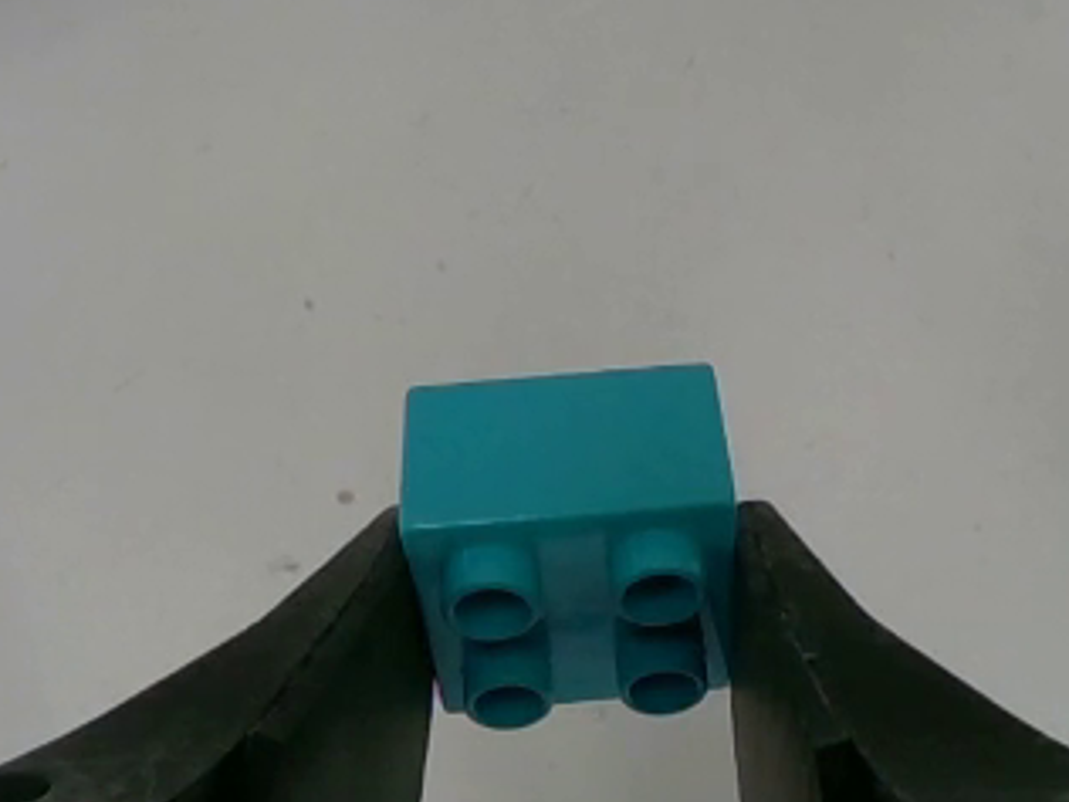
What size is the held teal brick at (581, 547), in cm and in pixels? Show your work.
Real size ≈ 3.1 cm
Endpoints: (410, 563), (736, 534)
Apparent size = √((736 − 410)² + (563 − 534)²) = 327 px
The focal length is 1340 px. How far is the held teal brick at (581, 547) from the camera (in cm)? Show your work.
Depth = focal length × real size / apparent size = 1340 × 3.1 / 327 = 12.7 cm
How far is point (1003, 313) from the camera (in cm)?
36.3
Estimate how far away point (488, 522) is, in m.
0.126
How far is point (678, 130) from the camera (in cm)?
41.9
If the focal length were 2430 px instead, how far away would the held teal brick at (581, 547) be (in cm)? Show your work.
Depth = focal length × real size / apparent size = 2430 × 3.1 / 327 = 23.0 cm
